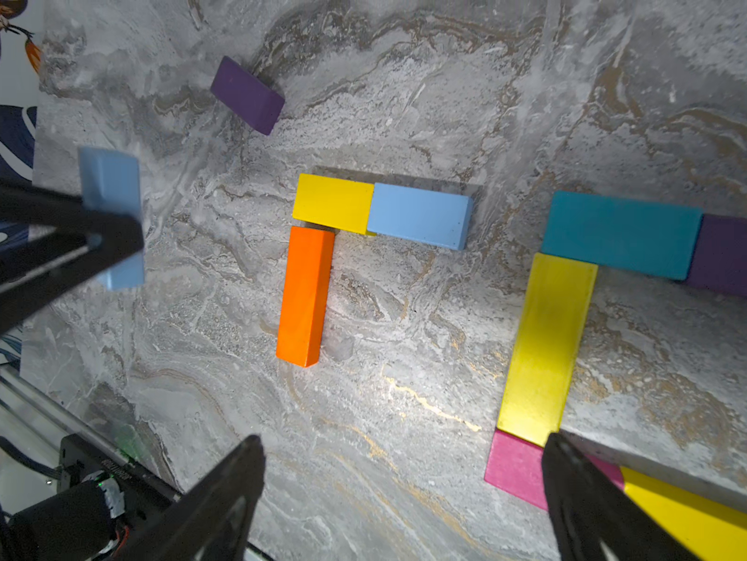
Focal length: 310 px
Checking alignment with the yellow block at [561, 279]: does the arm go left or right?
Right
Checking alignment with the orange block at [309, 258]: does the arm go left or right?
Left
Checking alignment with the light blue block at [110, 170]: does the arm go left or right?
Left
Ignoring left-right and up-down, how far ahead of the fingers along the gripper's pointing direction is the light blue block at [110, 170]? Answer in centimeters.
9.5 centimeters
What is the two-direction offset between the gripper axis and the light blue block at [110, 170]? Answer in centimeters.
Left 14.8 centimeters; up 6.2 centimeters
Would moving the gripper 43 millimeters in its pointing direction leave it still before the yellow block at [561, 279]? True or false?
True
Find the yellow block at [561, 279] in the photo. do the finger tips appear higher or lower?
Lower
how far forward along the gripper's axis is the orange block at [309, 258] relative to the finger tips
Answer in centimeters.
13.5 centimeters
